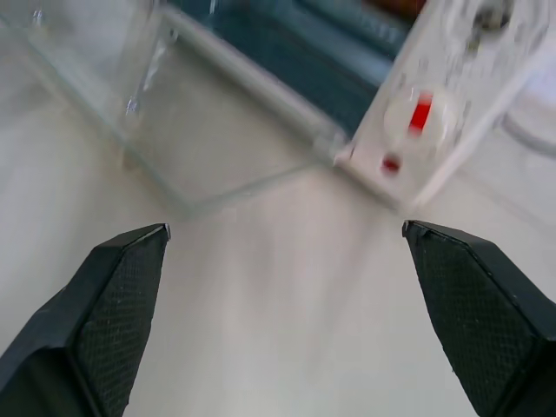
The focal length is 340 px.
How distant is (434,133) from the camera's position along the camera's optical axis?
20.8 centimetres

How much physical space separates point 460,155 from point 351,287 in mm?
107

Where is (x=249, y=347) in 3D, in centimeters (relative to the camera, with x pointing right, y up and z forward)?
(-1.2, -7.2, 17.6)

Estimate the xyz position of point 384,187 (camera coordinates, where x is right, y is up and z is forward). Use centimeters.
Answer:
(8.0, 1.5, 24.6)

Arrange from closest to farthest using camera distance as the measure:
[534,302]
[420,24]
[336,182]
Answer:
[534,302] → [420,24] → [336,182]

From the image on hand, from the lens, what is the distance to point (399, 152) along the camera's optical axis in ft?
0.749

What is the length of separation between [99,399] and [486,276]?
7.7 cm

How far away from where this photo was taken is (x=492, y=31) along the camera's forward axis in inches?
7.03

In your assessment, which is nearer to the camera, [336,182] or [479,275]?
[479,275]

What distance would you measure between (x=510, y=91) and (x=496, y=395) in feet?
0.585

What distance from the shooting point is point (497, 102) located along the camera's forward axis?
7.46 inches

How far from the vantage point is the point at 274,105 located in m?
0.259

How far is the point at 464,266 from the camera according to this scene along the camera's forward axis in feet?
0.243

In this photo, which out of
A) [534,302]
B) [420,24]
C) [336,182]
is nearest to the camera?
[534,302]

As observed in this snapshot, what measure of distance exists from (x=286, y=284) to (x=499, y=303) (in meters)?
0.152

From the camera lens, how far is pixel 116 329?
0.068 metres

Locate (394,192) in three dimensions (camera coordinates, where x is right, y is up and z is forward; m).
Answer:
(0.086, 0.011, 0.242)

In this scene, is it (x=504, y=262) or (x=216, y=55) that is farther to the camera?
(x=216, y=55)

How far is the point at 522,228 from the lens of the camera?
0.987ft

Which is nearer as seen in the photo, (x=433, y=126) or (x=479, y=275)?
(x=479, y=275)

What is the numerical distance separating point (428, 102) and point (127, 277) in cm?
20.2

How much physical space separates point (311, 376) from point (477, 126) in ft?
0.556

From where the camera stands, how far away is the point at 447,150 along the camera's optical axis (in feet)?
0.677
